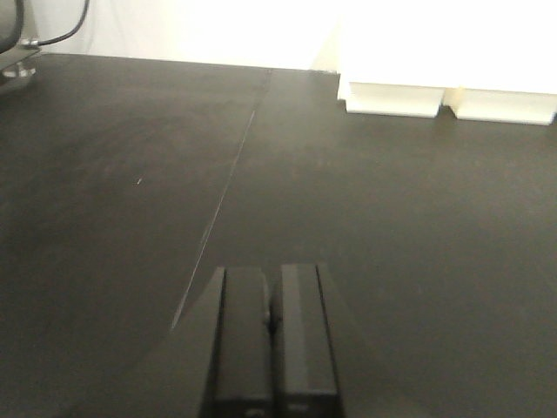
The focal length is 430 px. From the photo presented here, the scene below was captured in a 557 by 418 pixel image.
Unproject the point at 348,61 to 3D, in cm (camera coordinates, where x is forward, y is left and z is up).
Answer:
(59.9, -11.3, 18.1)

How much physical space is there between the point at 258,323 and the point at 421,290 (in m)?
0.28

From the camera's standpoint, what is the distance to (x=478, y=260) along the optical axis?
365 mm

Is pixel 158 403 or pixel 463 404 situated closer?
pixel 158 403

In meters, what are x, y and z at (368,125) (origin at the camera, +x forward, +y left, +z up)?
(0.597, -0.141, 0.090)

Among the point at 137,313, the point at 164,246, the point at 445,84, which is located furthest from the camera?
the point at 445,84

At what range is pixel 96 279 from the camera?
0.33 m

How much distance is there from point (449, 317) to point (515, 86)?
1.323ft

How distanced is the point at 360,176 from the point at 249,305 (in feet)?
1.31

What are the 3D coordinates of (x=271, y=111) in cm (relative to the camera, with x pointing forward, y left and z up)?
(63.9, -0.6, 11.9)

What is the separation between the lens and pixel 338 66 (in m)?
0.80

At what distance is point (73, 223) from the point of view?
0.39m

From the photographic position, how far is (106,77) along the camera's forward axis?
2.402 ft

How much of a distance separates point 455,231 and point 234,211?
20.9 centimetres

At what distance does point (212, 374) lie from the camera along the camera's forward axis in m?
0.07

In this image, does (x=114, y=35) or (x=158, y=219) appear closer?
(x=158, y=219)

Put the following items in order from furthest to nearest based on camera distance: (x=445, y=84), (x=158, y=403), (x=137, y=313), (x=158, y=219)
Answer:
1. (x=445, y=84)
2. (x=158, y=219)
3. (x=137, y=313)
4. (x=158, y=403)

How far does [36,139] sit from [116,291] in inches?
11.83

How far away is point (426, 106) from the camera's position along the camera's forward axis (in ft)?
2.01

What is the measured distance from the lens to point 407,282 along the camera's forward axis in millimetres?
338

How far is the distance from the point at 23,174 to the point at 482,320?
455mm

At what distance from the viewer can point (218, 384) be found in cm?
7.4

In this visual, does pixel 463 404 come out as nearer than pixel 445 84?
Yes
